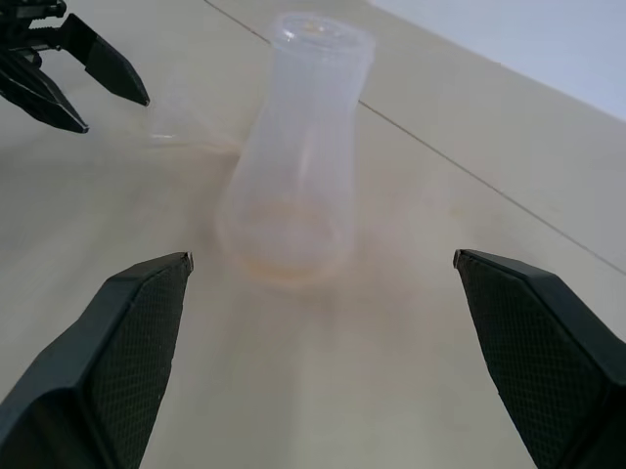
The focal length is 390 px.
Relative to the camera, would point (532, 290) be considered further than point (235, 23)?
No

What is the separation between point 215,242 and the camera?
0.755ft

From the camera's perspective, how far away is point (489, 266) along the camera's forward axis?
0.280 feet

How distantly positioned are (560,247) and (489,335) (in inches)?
10.40

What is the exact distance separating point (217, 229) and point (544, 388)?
199 millimetres

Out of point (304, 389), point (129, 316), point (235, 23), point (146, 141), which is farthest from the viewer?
point (235, 23)

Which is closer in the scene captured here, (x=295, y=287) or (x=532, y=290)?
(x=532, y=290)

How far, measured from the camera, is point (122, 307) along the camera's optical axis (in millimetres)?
65

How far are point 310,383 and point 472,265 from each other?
4.63 inches

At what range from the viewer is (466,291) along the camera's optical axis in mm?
100

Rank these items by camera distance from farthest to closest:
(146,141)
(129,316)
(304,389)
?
(146,141), (304,389), (129,316)

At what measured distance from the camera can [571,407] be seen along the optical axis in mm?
60

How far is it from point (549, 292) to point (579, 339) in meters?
0.011

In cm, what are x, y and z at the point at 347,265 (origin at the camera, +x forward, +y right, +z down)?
(23.9, 2.5, 1.9)

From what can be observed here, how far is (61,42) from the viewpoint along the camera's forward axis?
24.3 centimetres

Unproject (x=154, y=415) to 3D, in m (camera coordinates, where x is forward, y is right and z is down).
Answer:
(0.074, -0.030, 0.035)

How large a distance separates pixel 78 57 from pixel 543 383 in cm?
29.9

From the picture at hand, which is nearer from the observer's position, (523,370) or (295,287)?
(523,370)

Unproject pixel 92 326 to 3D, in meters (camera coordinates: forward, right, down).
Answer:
(0.062, -0.035, 0.015)

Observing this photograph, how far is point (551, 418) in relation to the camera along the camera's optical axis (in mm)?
65

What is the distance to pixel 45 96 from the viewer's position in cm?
18.8

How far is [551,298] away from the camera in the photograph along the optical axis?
6.8 cm
